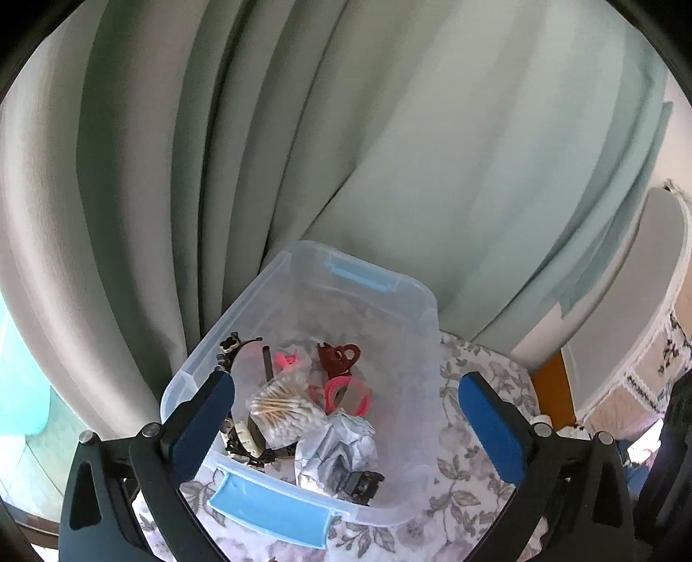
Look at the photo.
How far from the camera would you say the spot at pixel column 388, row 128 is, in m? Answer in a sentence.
The estimated depth of the spot at pixel column 388, row 128 from the camera is 0.290 metres.
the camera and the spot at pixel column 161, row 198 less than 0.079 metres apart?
no
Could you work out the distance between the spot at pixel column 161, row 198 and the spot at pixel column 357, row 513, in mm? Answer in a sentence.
The direct distance between the spot at pixel column 161, row 198 and the spot at pixel column 357, row 513 works out to 284 millimetres.
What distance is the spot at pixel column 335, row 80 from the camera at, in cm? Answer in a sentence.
From the viewpoint of this photo, the spot at pixel column 335, row 80 is 26.9 centimetres away.
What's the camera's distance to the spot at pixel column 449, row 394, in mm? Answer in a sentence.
From the viewpoint of this photo, the spot at pixel column 449, row 394 is 466 millimetres away.
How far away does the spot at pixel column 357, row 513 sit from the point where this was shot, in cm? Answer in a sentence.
The spot at pixel column 357, row 513 sits 13.6 centimetres from the camera.
